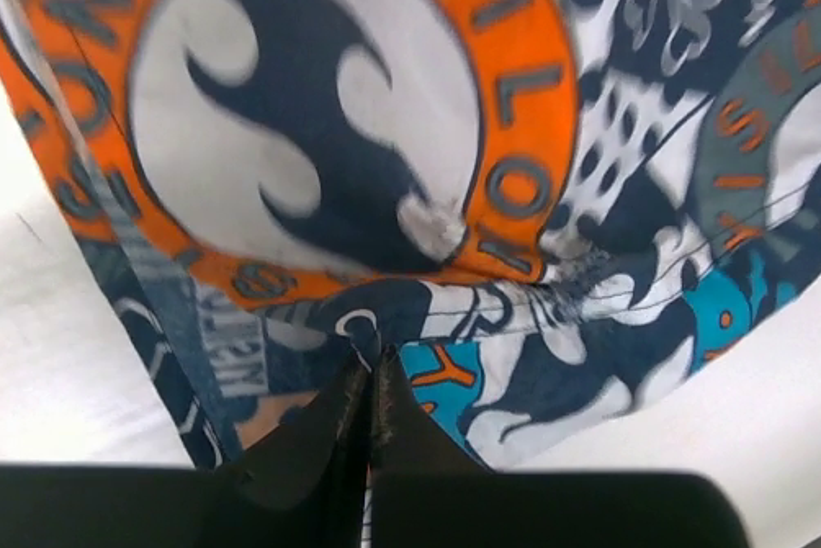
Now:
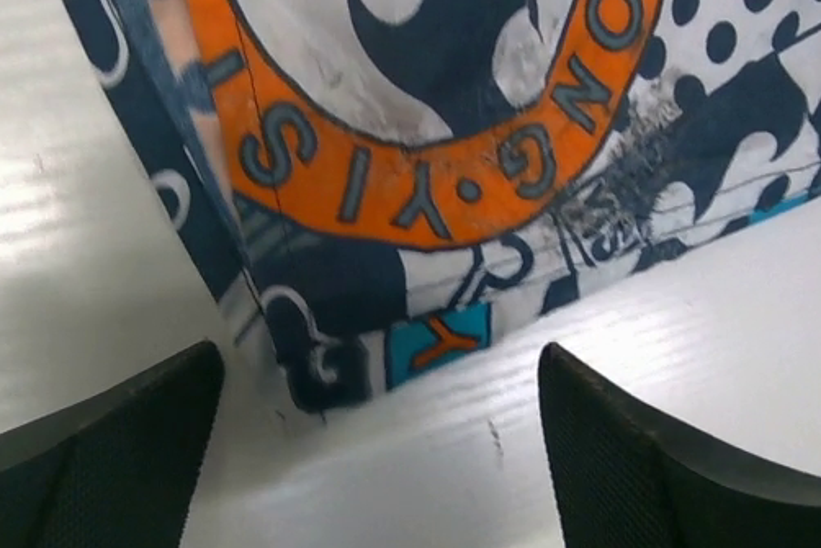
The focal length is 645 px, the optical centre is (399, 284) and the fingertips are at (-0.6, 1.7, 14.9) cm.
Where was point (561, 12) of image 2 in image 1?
[459, 190]
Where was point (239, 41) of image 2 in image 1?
[192, 244]
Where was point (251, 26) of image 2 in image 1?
[197, 235]
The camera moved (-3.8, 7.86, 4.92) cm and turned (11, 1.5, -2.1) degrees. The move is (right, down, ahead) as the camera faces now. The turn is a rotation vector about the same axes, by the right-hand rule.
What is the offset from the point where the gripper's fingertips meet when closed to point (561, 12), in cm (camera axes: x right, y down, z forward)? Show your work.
Match in image 1: (459, 190)
Lens distortion: small
With the camera's turn undone = (459, 190) rotated by (-11, -1.5, 2.1) degrees = (443, 316)
Disparity in y = 316 - 12 = 304 px
Pixels from centre = 316 - 284 = 32 px
Depth = (focal length × move down - pixels from centre × move ahead) / disparity = (645 × 7.86 - 32 × 4.92) / 304 = (5069.7 - 157.44) / 304 = 4912.26 / 304 = 16.2 cm
Right of the camera = (x - centre x) × depth / focal length = (561 - 399) × 16.2 / 645 = 4.1 cm
Down from the camera = (y - centre y) × depth / focal length = (12 - 284) × 16.2 / 645 = -6.8 cm
From the fingertips = (right, down, depth) - fingertips = (4.1, -6.8, 16.2) - (-0.6, 1.7, 14.9) = (4.7, -8.5, 1.3) cm
Between the fingers? no
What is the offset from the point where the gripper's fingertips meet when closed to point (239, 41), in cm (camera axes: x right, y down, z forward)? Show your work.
Match in image 1: (192, 244)
Lens distortion: small
With the camera's turn undone = (192, 244) rotated by (-11, -1.5, 2.1) degrees = (171, 361)
Disparity in y = 361 - 41 = 320 px
Pixels from centre = 361 - 284 = 77 px
Depth = (focal length × move down - pixels from centre × move ahead) / disparity = (645 × 7.86 - 77 × 4.92) / 320 = (5069.7 - 378.84) / 320 = 4690.86 / 320 = 14.7 cm
Right of the camera = (x - centre x) × depth / focal length = (239 - 399) × 14.7 / 645 = -3.6 cm
Down from the camera = (y - centre y) × depth / focal length = (41 - 284) × 14.7 / 645 = -5.5 cm
From the fingertips = (right, down, depth) - fingertips = (-3.6, -5.5, 14.7) - (-0.6, 1.7, 14.9) = (-3.0, -7.2, -0.2) cm
Between the fingers? no
